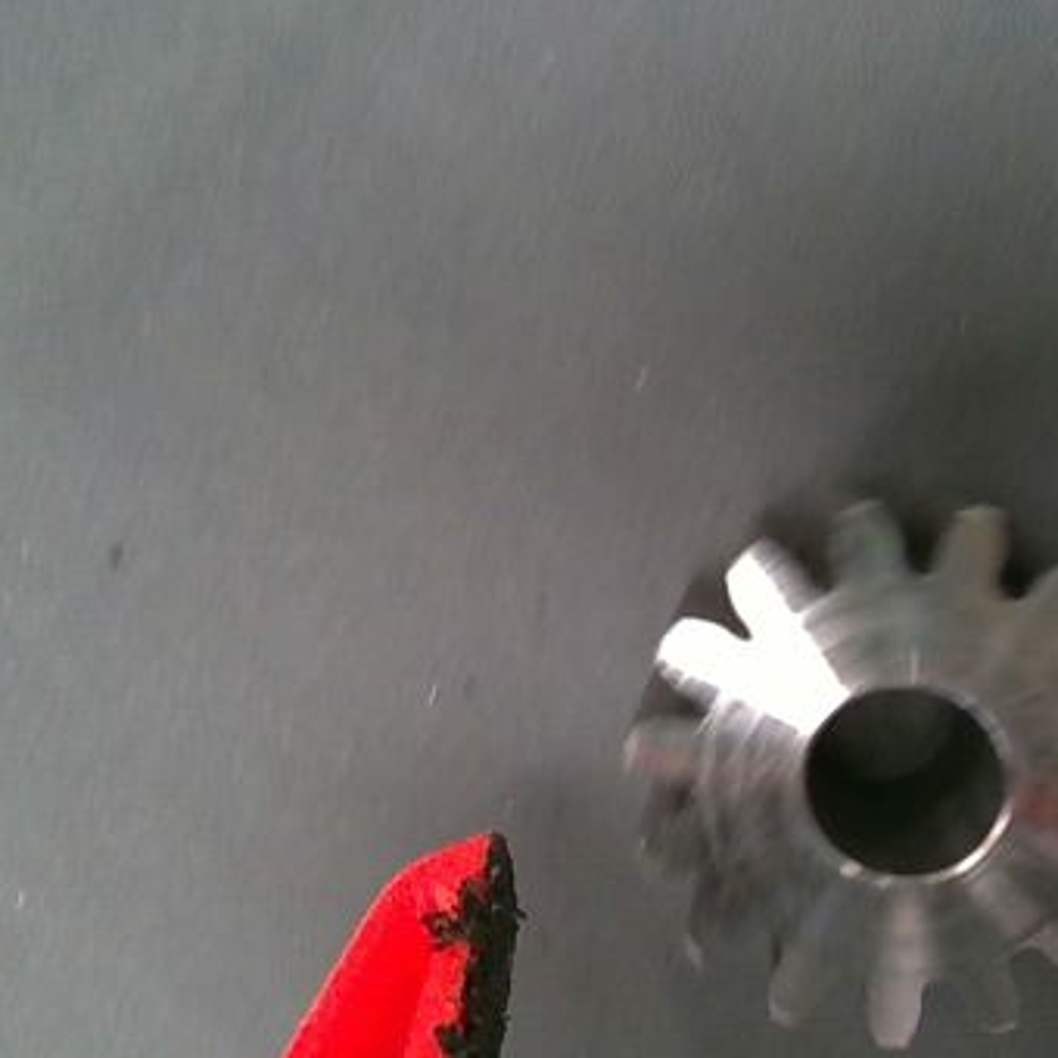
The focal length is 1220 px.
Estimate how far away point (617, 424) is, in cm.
11.1
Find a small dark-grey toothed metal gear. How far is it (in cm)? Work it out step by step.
Position in the image: (847, 711)
Edge pixels: (860, 505), (952, 981)
Size in pixels = √((952 − 860)² + (981 − 505)²) = 485 px
Physical size ≈ 4.1 cm
Distance = focal length × physical size ÷ size in pixels = 1220 × 4.1 ÷ 485 = 10.3 cm
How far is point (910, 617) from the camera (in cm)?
10.1
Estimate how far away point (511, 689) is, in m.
0.12
